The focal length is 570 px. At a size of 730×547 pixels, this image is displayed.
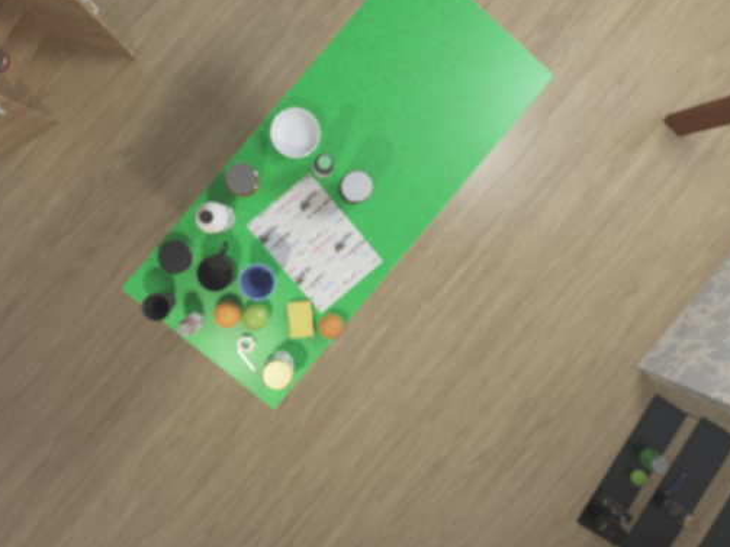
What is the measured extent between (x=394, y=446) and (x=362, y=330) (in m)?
0.537

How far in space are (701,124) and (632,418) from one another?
1.319 meters

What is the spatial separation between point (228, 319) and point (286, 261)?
20.8 centimetres

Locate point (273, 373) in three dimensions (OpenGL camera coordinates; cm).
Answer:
(-22.2, -24.2, -137.5)

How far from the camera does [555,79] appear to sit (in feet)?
8.096

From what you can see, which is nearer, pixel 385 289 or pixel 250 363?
pixel 250 363

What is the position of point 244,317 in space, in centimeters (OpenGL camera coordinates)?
(-30.0, -10.8, -140.9)

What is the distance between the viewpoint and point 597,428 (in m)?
2.624

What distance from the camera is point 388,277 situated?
2459 mm

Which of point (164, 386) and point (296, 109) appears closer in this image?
point (296, 109)

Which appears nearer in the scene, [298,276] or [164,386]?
[298,276]

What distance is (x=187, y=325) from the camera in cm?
131.9

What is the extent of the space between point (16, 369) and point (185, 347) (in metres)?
0.685

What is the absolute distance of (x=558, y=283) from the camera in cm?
254.6

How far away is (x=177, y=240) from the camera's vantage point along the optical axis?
140.9 cm

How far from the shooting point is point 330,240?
1.473m

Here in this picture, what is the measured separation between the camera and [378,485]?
2.531 m
